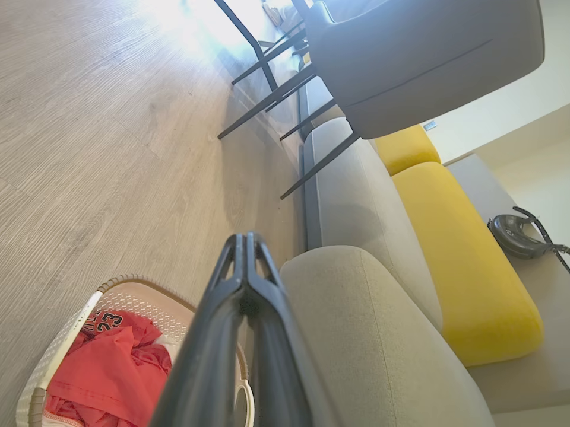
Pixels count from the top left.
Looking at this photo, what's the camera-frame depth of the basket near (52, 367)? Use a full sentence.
The camera is separated from the basket near (52, 367) by 10.5 inches.
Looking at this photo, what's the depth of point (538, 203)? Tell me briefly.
The camera is separated from point (538, 203) by 84.8 inches.
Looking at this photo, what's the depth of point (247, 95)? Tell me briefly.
The camera is separated from point (247, 95) by 56.7 inches.
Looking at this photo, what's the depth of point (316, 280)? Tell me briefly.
The camera is separated from point (316, 280) by 27.5 inches.
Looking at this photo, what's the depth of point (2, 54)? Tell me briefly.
The camera is separated from point (2, 54) by 19.7 inches.
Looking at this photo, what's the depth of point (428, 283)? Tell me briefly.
The camera is separated from point (428, 283) by 45.6 inches.
